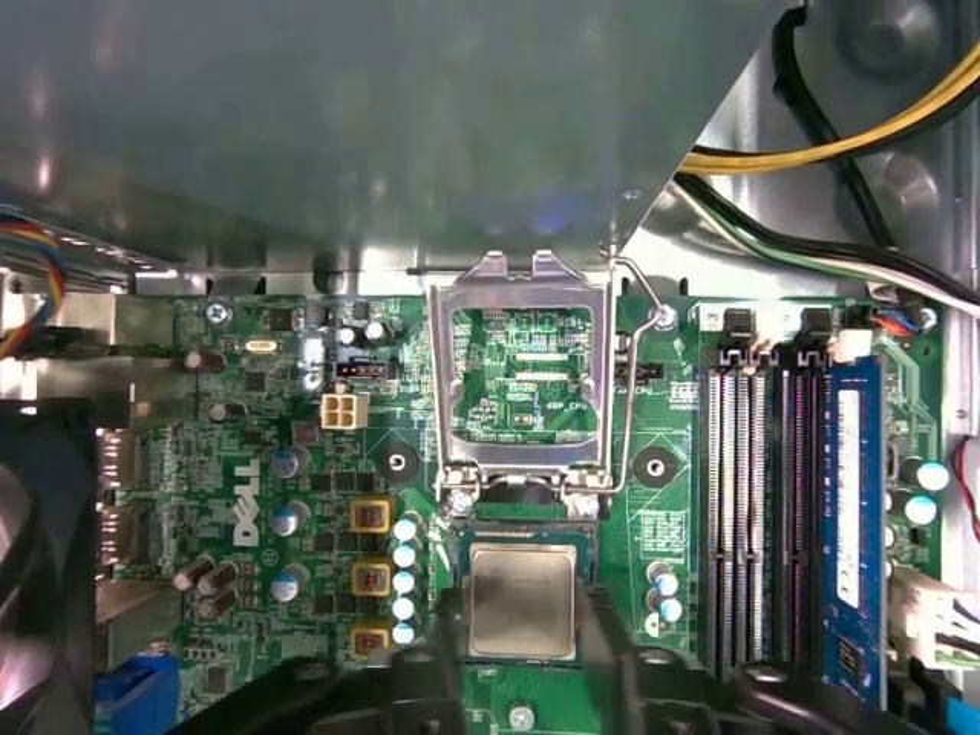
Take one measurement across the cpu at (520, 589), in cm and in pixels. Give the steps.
Physical size ≈ 3.3 cm
Edge pixels: (519, 658), (521, 544)
Size in pixels = √((521 - 519)² + (658 - 544)²) = 114 px
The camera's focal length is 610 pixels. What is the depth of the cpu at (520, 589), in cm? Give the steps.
Depth = focal length × physical size / size in pixels = 610 × 3.3 / 114 = 17.7 cm
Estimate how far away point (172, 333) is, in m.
0.184
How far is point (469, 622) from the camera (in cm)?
16.8
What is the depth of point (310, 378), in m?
0.183
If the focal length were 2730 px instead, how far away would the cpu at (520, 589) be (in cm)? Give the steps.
Depth = focal length × physical size / size in pixels = 2730 × 3.3 / 114 = 79.0 cm
